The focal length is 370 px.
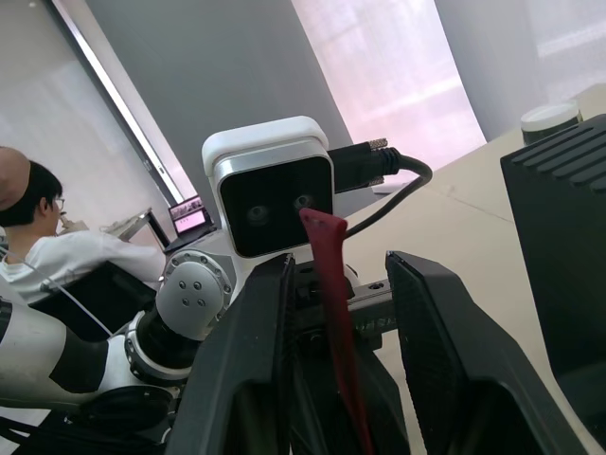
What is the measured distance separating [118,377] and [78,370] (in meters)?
0.028

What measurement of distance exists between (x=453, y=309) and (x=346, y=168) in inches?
3.73

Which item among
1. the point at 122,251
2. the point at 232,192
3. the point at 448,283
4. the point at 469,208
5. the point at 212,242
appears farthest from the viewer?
the point at 122,251

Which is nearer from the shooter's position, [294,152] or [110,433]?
[294,152]

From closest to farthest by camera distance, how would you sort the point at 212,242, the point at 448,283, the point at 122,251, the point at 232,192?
the point at 448,283 < the point at 232,192 < the point at 212,242 < the point at 122,251

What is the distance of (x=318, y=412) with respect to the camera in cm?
10.2

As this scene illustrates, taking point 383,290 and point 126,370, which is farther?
point 126,370

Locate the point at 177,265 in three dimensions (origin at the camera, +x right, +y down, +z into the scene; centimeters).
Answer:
(-8.0, 2.4, 23.7)

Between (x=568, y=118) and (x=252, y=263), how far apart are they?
1.435 ft

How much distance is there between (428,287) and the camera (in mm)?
74

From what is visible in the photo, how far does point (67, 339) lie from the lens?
0.901 ft

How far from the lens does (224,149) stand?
0.127m

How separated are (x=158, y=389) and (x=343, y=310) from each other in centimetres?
25.0

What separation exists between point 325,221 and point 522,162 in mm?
120

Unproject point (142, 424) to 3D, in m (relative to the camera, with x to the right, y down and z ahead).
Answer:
(-0.125, 0.151, 0.289)

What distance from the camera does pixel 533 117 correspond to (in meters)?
0.451

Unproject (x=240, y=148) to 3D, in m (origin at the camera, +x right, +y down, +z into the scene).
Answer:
(-0.022, -0.027, 0.127)

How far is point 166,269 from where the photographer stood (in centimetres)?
24.5

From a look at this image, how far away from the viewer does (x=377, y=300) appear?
14.6cm

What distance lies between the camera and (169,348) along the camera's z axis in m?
0.268

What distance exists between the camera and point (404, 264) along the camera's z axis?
8.5 cm

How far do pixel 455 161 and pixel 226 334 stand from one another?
687 mm

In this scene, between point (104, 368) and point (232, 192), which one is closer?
point (232, 192)
